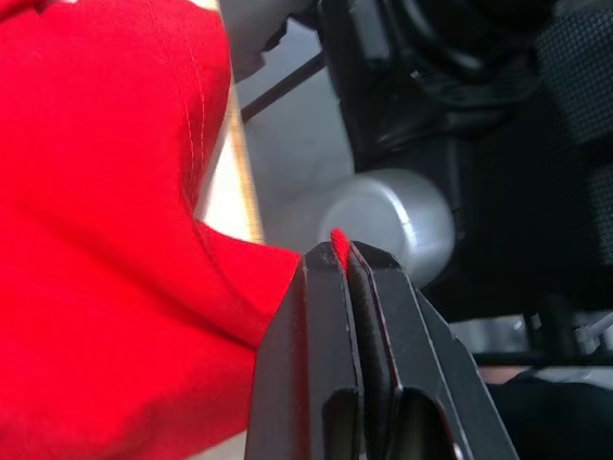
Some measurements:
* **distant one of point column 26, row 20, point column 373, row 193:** point column 373, row 193
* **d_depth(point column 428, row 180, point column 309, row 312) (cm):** 23.7
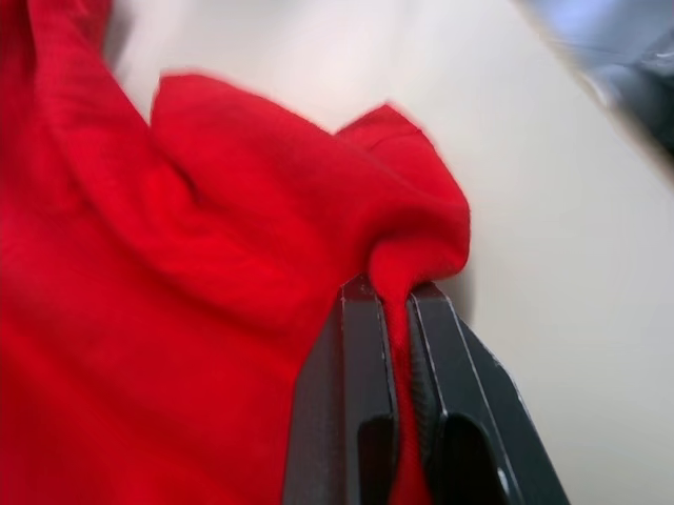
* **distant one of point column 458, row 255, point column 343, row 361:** point column 458, row 255
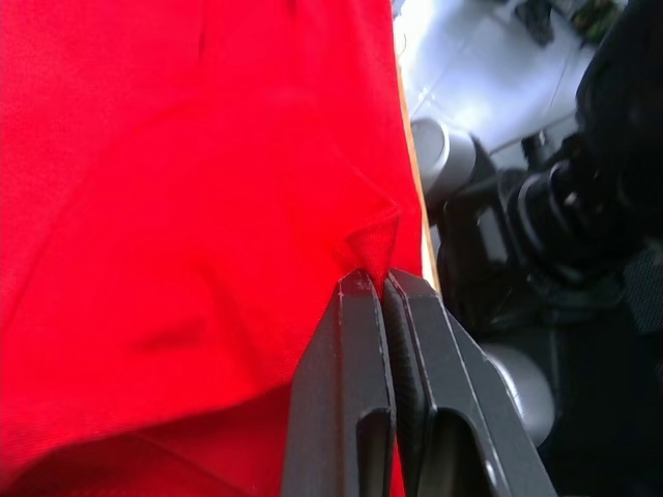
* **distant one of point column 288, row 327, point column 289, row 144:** point column 289, row 144
